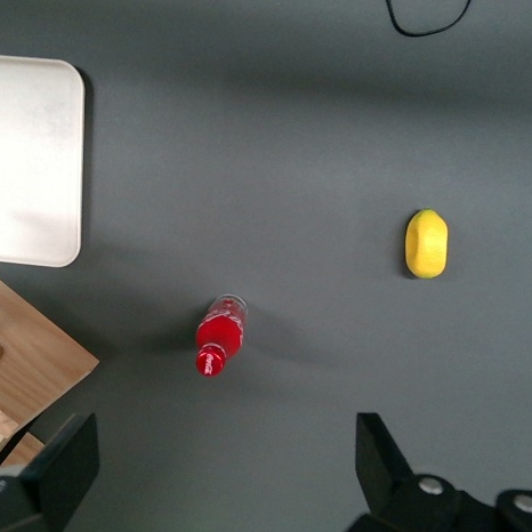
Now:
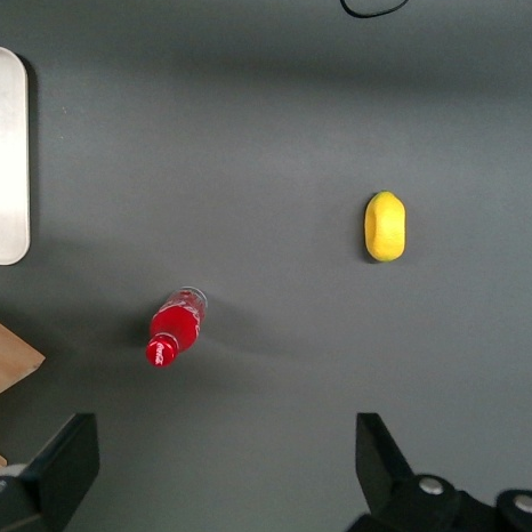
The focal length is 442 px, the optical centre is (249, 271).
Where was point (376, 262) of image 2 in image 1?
[415, 277]
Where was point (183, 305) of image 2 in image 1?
[228, 315]
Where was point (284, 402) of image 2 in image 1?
[318, 410]
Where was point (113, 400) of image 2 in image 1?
[153, 399]
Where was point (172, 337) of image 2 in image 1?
[221, 348]
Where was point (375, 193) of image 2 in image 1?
[417, 210]
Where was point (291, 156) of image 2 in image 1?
[336, 172]
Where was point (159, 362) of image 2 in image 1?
[208, 372]
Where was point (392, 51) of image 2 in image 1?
[441, 70]
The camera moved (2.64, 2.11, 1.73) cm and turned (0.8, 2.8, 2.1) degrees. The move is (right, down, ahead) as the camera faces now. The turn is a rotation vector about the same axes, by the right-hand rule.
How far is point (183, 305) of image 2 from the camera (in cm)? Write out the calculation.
Match in image 1: (228, 315)
Lens distortion: small
Corrected for the turn = (228, 315) rotated by (-0.8, -2.8, -2.1) degrees = (208, 323)
Parallax in x = 208 - 183 = 25 px
Pixels from centre = 208 - 249 = -41 px
Depth = (focal length × move right - pixels from centre × move ahead) / parallax = (442 × 2.64 - (-41) × 1.73) / 25 = (1166.88 - (-70.93)) / 25 = 1237.81 / 25 = 49.5 cm
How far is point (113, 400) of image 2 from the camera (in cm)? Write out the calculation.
Match in image 1: (153, 399)
Lens distortion: small
Corrected for the turn = (153, 399) rotated by (-0.8, -2.8, -2.1) degrees = (135, 411)
Parallax in x = 135 - 113 = 22 px
Pixels from centre = 135 - 249 = -114 px
Depth = (focal length × move right - pixels from centre × move ahead) / parallax = (442 × 2.64 - (-114) × 1.73) / 22 = (1166.88 - (-197.22)) / 22 = 1364.1 / 22 = 62.0 cm
